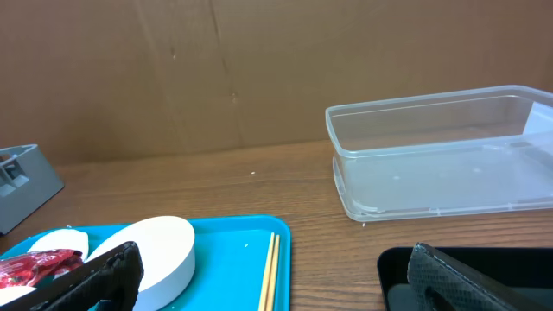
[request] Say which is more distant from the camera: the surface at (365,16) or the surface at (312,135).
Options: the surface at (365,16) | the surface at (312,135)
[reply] the surface at (312,135)
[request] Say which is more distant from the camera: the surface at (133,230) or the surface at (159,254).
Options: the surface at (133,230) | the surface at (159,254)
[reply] the surface at (133,230)
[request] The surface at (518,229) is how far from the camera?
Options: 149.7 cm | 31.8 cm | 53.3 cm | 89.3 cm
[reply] 31.8 cm
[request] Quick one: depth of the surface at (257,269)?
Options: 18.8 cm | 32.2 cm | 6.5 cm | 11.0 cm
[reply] 32.2 cm
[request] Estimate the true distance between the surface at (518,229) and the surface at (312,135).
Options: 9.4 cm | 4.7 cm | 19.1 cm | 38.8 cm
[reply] 38.8 cm
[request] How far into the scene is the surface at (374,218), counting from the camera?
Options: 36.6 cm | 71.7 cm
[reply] 36.6 cm
